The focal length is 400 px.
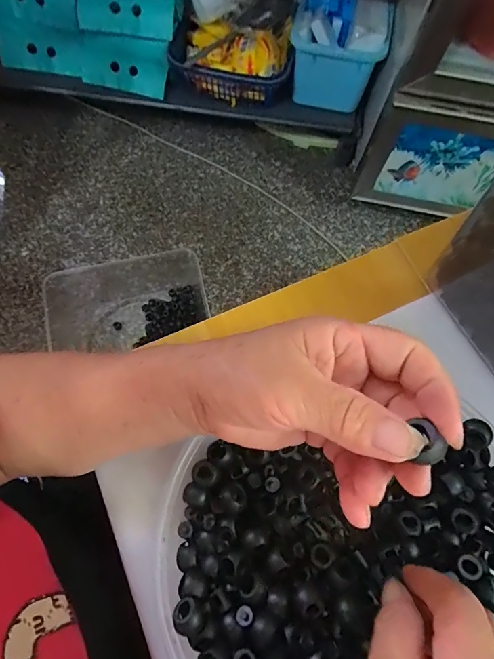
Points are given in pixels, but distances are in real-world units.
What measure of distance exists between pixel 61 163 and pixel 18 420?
1.080m

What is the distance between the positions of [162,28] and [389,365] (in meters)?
1.091

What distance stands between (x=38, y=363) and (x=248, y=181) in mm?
925

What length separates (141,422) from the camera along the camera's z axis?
0.706ft

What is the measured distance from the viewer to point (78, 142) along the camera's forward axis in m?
1.117

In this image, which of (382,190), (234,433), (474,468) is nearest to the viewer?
(234,433)

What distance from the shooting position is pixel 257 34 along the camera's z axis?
894mm

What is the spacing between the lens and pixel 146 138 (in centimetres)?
112.4

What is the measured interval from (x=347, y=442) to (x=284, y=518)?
124mm

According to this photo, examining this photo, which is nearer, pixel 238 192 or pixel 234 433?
pixel 234 433

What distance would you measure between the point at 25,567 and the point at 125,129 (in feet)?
3.862

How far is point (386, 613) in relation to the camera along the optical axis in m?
0.201

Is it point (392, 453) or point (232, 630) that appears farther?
point (232, 630)

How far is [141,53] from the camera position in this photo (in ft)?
3.122

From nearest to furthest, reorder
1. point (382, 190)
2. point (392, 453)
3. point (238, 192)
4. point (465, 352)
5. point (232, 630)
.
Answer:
point (392, 453) < point (232, 630) < point (465, 352) < point (382, 190) < point (238, 192)

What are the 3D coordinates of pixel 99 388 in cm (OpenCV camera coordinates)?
(-8.2, 3.3, 21.7)

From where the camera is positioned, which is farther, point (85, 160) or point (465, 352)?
point (85, 160)

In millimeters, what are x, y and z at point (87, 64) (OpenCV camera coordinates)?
(-403, -667, 984)

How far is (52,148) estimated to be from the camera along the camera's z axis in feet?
3.684

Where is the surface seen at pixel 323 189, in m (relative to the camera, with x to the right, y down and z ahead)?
(0.206, -0.379, 1.078)

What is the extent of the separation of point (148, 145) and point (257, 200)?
364 millimetres

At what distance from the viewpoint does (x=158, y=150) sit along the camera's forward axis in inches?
43.39

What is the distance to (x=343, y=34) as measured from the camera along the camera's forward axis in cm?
100.2
